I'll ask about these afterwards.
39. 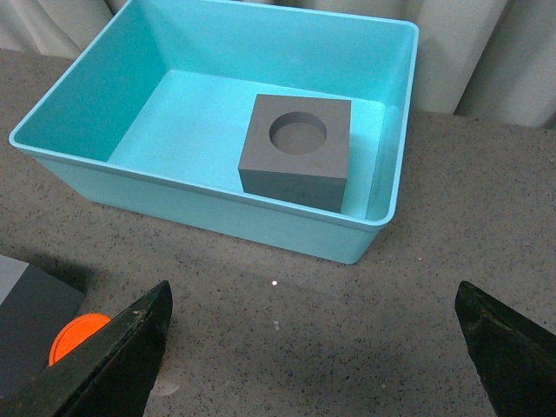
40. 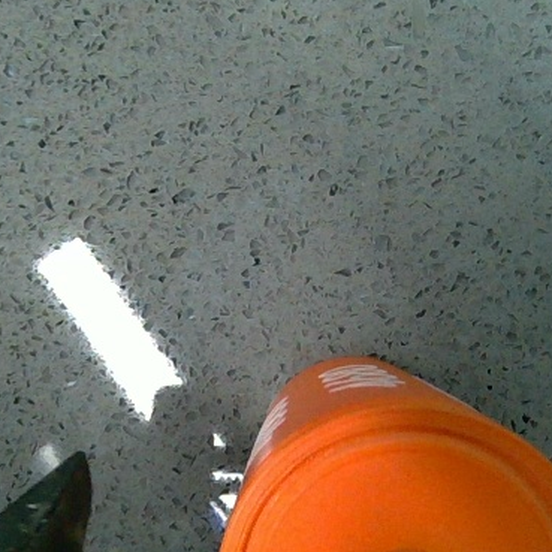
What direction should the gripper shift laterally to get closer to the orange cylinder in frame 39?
left

